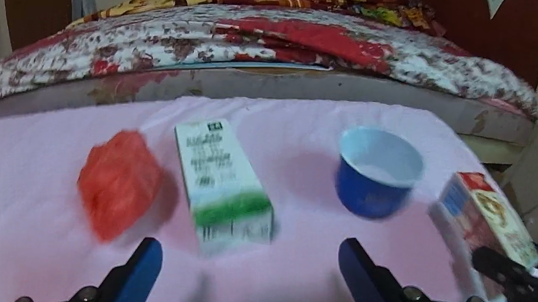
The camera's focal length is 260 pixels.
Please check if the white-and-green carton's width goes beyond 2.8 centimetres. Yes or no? Yes.
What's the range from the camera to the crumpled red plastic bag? ~16.0 centimetres.
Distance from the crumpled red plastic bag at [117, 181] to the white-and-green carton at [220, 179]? ~7.5 centimetres.
